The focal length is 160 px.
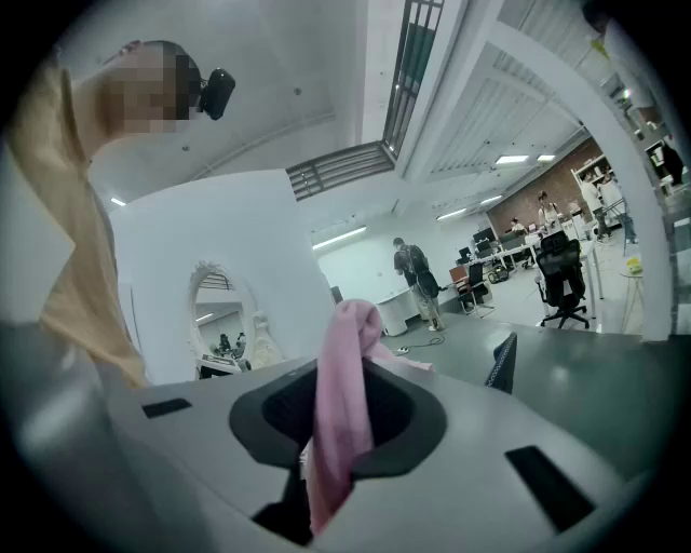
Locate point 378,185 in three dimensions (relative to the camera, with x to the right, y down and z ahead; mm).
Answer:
(642, -1629, 2714)

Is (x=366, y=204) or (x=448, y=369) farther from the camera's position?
(x=366, y=204)

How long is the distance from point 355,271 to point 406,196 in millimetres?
2006

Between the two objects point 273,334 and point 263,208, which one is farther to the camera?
point 263,208

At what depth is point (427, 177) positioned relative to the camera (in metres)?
2.65

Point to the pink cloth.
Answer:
[341, 405]

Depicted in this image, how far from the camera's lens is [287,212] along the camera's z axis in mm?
1016

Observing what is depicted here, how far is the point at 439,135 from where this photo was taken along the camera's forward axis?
144.5 centimetres

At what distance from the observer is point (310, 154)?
4652 mm

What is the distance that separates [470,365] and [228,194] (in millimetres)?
2656

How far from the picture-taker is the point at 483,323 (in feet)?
6.44

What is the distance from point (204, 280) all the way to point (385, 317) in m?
3.08

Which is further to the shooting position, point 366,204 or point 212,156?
point 212,156

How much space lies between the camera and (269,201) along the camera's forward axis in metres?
1.01

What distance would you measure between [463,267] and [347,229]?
123.33 inches

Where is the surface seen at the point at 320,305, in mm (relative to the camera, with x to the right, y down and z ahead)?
(-132, 173, 933)

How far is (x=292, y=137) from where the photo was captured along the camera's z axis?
158.41 inches

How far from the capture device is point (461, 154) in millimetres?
2266
